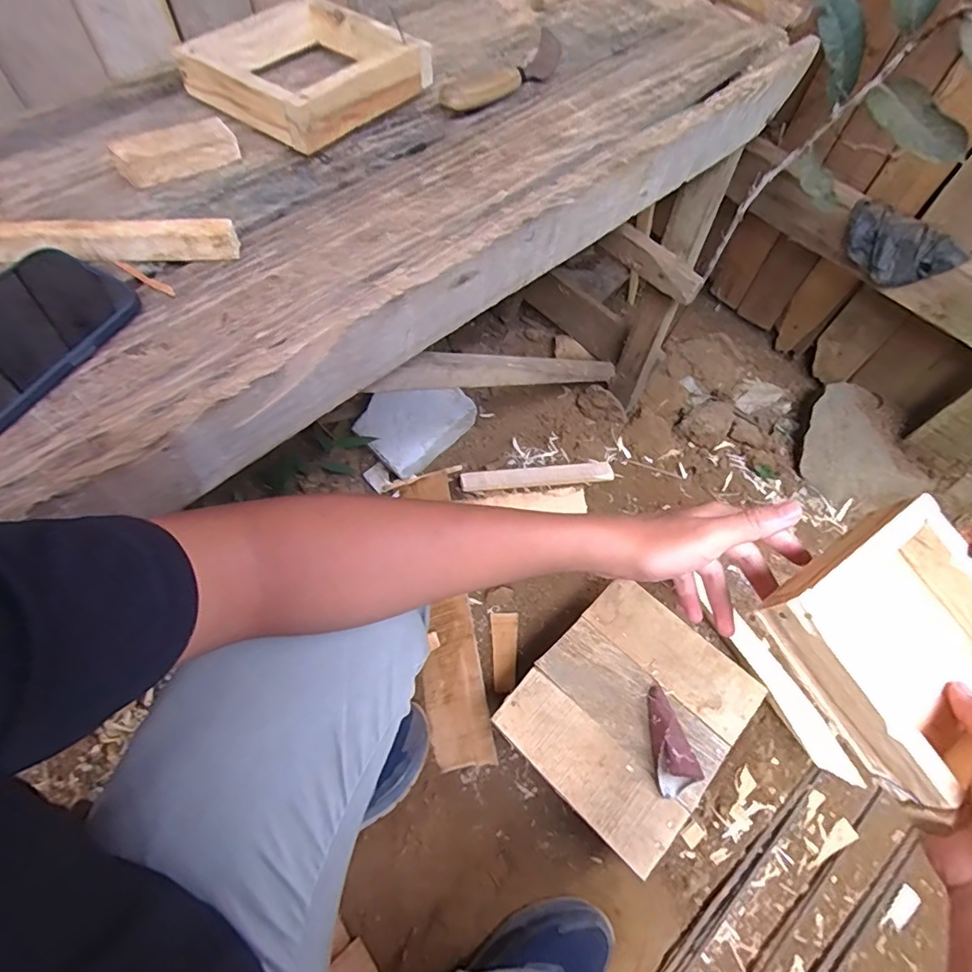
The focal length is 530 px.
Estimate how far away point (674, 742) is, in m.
0.637
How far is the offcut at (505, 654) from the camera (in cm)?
82.5
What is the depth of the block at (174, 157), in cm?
40.7
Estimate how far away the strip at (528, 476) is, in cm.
100.6
